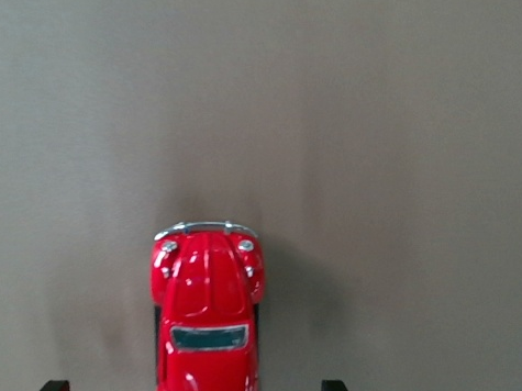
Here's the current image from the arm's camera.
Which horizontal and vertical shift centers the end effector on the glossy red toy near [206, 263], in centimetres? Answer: 0.4 centimetres to the right, 5.1 centimetres up
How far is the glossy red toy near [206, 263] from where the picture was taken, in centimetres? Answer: 15.2 centimetres
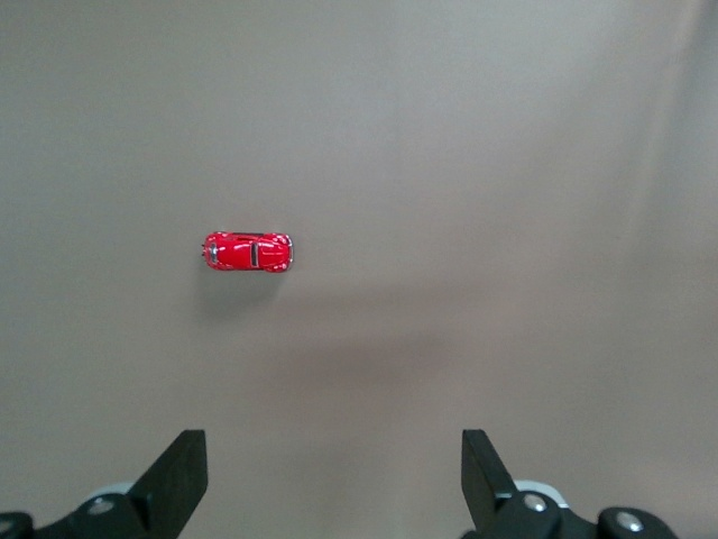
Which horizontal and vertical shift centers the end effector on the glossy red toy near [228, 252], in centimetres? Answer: 14.9 centimetres to the left, 5.8 centimetres up
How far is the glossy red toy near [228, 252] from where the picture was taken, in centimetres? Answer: 51.3 centimetres
